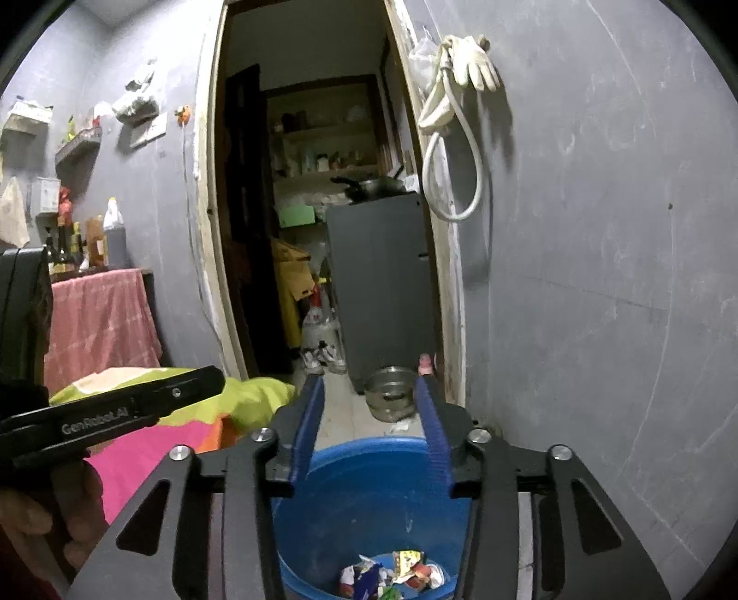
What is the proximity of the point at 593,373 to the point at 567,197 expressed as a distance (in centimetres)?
32.0

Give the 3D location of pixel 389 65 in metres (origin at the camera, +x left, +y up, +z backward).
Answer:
(-0.156, 1.621, -1.374)

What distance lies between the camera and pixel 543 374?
0.548m

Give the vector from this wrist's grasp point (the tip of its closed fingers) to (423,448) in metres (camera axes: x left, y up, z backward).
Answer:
(-0.076, -0.150, -0.210)

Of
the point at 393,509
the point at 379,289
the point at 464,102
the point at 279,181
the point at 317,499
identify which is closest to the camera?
the point at 317,499

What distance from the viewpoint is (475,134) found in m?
0.655

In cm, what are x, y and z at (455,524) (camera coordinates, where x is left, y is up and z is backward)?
(-12.6, -30.6, -30.0)

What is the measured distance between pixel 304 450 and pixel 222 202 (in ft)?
3.078

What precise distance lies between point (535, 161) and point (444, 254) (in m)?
0.399

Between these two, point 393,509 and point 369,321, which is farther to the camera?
point 369,321

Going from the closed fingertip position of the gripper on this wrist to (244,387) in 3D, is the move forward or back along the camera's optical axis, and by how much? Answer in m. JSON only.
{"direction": "forward", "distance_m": 0.207}

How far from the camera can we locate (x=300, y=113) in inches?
69.45

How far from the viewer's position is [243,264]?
135.8 centimetres

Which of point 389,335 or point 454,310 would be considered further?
point 389,335

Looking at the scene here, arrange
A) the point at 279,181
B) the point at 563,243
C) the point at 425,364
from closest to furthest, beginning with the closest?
the point at 563,243, the point at 425,364, the point at 279,181

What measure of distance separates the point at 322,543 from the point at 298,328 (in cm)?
149.7

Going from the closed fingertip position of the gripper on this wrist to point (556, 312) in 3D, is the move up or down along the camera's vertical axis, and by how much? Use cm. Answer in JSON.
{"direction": "up", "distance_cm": 2.8}

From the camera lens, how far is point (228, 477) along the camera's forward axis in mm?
55

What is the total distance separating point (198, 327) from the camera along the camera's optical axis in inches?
30.61

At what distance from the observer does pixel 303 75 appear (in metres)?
1.578

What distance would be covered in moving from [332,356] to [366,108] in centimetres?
180.0

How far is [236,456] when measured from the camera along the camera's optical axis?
0.063 metres

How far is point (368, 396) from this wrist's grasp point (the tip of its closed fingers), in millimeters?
990

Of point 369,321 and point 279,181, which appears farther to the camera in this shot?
point 279,181

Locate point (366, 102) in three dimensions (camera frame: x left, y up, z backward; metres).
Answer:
(-0.002, 1.585, -1.770)

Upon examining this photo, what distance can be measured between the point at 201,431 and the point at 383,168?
6.522ft

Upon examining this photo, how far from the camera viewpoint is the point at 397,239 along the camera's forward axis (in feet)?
3.720
